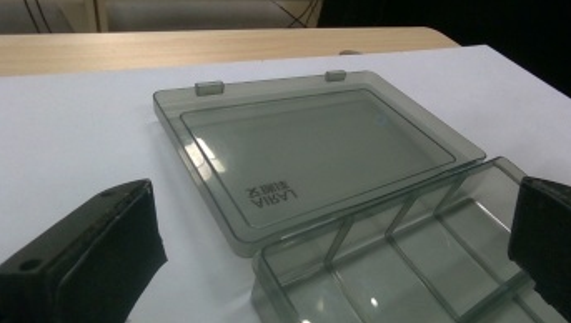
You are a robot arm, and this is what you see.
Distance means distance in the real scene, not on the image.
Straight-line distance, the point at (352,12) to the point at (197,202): 132 cm.
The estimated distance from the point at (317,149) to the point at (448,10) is 108 cm.
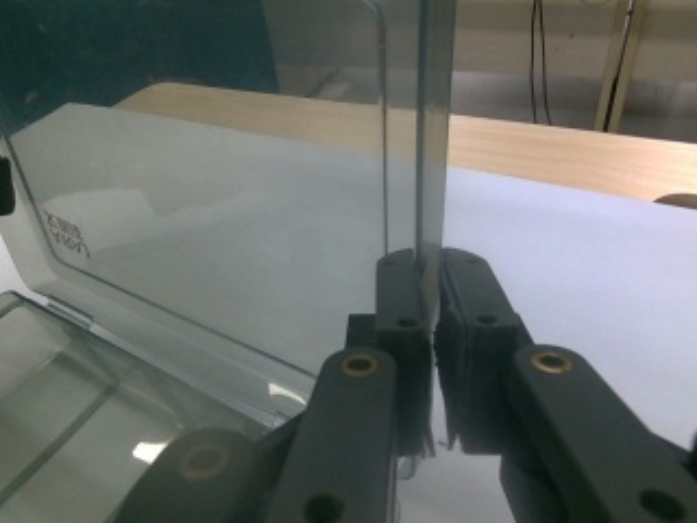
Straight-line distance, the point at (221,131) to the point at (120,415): 14 cm.
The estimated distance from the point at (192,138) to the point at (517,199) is 19 cm.
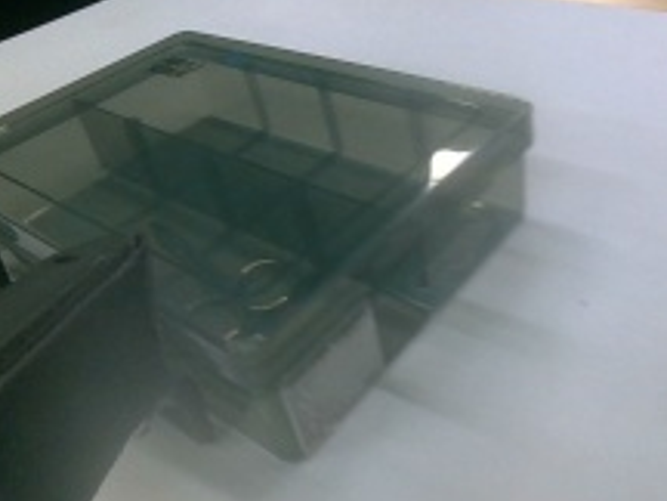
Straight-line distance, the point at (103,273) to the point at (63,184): 25 cm.
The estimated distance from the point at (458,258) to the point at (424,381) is 4 cm.
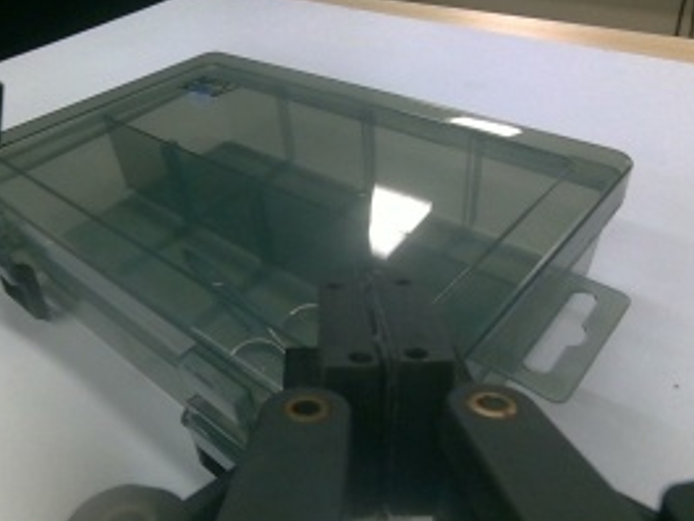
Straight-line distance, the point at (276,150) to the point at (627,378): 18 cm.
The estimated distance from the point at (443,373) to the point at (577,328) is 12 cm.
